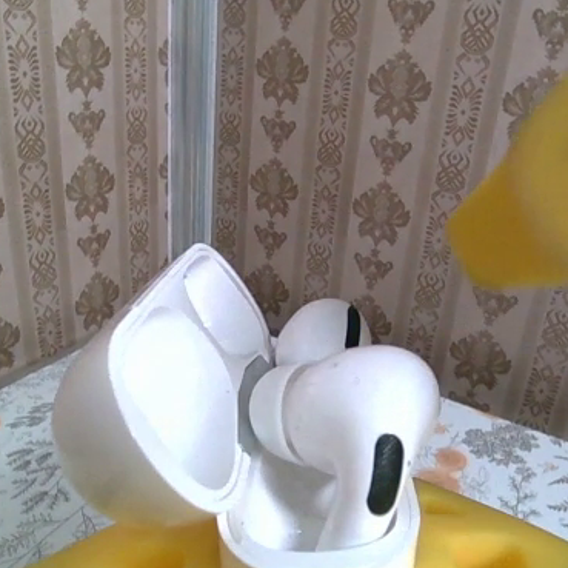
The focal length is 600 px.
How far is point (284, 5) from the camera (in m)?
0.65
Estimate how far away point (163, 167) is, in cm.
74.6
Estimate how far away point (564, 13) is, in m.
0.52
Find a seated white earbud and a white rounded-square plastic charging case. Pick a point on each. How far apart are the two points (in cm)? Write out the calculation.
Seated white earbud: pixel (353, 414), depth ≈ 6.2 cm
White rounded-square plastic charging case: pixel (159, 447), depth ≈ 5.2 cm
Difference across the image ≈ 1.8 cm
Depth difference = 6.2 − 5.2 = 1.0 cm
Distance = √(difference across the image² + depth difference²) = √(1.8² + 1.0²) = 2.1 cm
